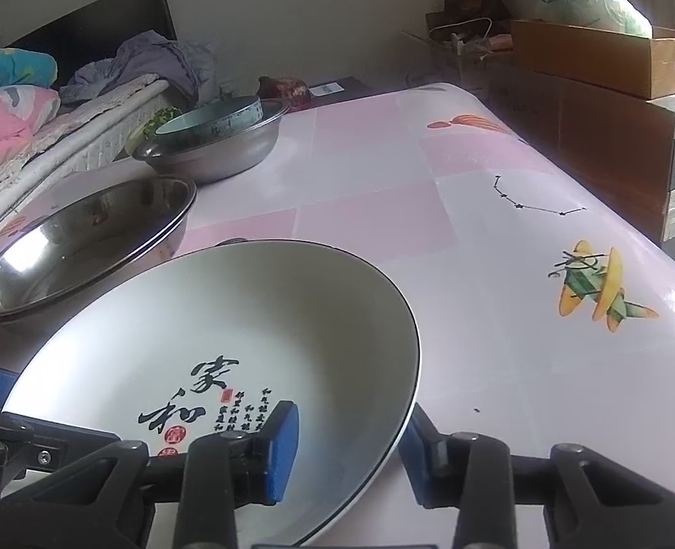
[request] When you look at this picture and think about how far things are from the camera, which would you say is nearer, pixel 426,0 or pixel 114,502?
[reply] pixel 114,502
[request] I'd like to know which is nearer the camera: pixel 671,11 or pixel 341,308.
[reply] pixel 341,308
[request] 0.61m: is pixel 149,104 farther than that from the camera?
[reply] yes
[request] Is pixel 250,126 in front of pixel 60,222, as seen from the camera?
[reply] no
